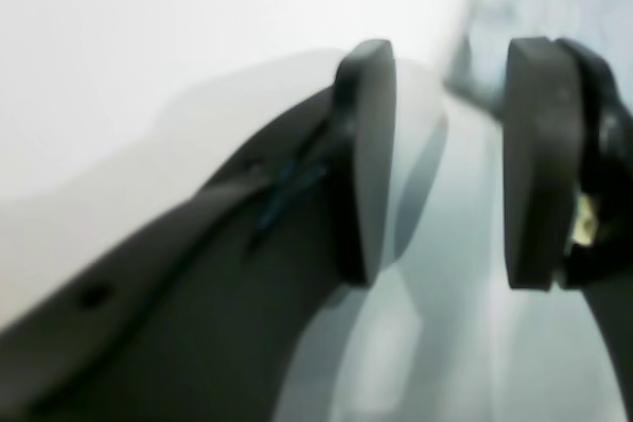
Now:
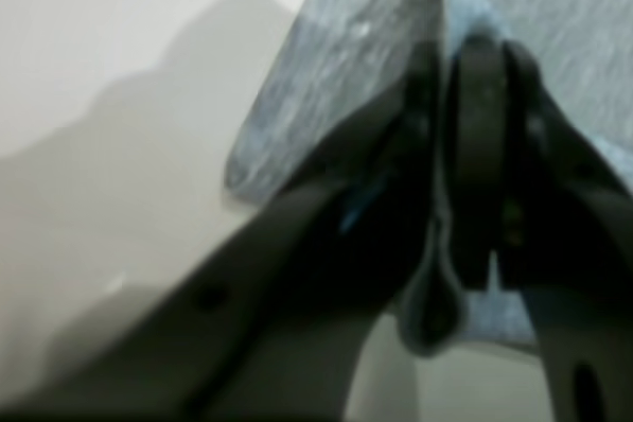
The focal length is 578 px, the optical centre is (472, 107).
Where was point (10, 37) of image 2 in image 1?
out of view
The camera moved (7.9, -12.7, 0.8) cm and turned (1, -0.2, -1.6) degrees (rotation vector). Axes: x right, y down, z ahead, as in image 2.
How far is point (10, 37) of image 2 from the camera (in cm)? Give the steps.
In image 1: out of view, so can't triangulate
Estimated depth ~ 11.1 cm
